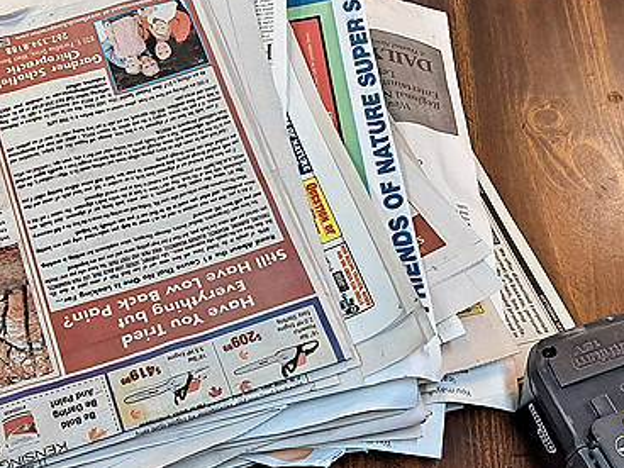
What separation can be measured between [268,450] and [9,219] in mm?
184

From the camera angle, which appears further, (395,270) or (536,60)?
(536,60)

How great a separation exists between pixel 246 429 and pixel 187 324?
6 centimetres

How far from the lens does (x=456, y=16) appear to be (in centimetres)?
76

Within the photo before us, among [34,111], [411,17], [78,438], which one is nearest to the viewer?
[78,438]

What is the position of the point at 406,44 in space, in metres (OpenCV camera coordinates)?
(0.06, -0.12, 0.72)

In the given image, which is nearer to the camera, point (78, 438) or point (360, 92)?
point (78, 438)

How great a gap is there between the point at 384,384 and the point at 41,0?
1.03ft

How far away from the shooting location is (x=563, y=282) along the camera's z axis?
25.8 inches

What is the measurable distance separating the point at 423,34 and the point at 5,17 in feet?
0.88

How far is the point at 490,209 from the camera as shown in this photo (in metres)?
0.68

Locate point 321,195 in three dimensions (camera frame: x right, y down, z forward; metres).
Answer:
(0.00, -0.02, 0.62)

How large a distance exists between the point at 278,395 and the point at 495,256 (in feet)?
0.55

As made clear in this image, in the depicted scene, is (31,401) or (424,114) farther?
(424,114)

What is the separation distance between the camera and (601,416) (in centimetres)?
56

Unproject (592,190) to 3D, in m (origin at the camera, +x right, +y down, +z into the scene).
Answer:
(0.17, -0.03, 0.69)

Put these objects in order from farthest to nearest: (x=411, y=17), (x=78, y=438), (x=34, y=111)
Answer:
1. (x=411, y=17)
2. (x=34, y=111)
3. (x=78, y=438)

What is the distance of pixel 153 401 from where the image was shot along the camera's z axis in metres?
0.55

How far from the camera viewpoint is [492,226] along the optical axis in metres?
0.67

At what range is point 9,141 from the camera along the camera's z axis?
2.02ft

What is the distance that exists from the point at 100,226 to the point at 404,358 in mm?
174

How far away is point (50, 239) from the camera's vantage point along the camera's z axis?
59 centimetres

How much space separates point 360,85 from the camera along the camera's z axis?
0.68m
